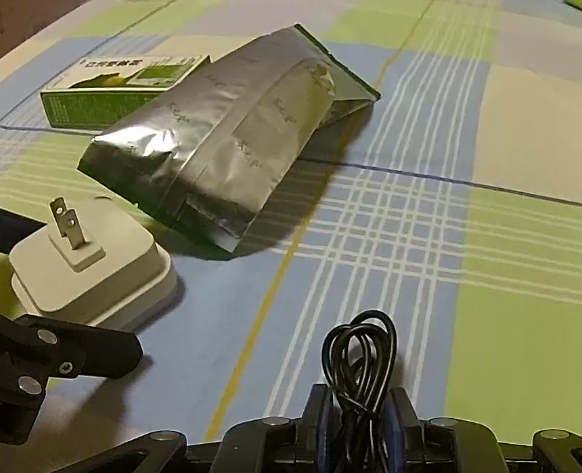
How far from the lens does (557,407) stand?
0.157 metres

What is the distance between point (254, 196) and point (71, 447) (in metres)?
0.129

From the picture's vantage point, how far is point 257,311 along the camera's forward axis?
0.203 metres

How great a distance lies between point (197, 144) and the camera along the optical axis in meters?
0.222

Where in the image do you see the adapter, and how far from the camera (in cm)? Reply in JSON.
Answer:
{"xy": [95, 264], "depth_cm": 18.8}

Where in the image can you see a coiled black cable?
(359, 352)

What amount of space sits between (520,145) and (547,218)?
0.070 metres

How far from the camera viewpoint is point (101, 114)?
320 millimetres

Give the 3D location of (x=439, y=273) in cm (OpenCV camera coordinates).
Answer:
(6.4, 1.5, 21.2)

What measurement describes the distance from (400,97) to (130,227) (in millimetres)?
208

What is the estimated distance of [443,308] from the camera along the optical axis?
197 millimetres

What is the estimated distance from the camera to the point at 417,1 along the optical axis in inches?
19.60

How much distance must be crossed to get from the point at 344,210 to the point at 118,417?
0.142 meters

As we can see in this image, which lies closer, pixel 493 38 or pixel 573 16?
pixel 493 38

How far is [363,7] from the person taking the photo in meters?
0.480

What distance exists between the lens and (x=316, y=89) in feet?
0.846

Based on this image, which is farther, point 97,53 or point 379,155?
point 97,53

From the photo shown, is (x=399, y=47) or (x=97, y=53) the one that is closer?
(x=399, y=47)

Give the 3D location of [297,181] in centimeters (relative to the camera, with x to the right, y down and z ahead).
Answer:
(0.3, -2.9, 26.6)
